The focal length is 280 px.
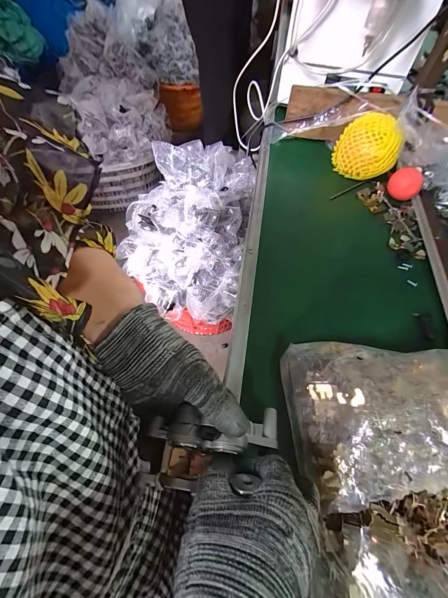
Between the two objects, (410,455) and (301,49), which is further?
(301,49)

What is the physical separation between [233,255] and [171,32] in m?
1.723

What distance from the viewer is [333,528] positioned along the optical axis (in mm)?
215

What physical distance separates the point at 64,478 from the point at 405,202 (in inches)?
22.71

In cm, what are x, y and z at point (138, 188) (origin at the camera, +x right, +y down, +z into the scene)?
(-41.9, -54.4, 135.8)

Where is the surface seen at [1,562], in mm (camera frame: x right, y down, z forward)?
(-101, 119, 125)

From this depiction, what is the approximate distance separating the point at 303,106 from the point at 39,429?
2.003 feet

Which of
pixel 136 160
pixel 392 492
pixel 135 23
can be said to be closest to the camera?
pixel 392 492

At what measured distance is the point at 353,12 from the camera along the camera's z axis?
446 millimetres

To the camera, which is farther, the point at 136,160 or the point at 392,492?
the point at 136,160

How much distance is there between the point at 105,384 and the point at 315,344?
0.717ft

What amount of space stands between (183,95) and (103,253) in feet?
6.140

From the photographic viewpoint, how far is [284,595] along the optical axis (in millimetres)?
138

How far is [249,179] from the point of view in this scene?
29.30 inches

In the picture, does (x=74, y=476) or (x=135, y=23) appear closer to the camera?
(x=74, y=476)

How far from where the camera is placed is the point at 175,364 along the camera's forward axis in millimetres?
195

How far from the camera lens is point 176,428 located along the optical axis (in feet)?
0.717

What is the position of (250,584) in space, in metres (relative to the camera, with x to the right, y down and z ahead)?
(0.013, 0.136, 0.132)

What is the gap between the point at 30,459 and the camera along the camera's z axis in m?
0.160

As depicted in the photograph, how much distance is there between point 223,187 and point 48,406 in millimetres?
712

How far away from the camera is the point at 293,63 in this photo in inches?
21.39

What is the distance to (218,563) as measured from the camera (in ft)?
0.452

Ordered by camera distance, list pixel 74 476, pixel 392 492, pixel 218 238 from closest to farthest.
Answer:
pixel 74 476 < pixel 392 492 < pixel 218 238
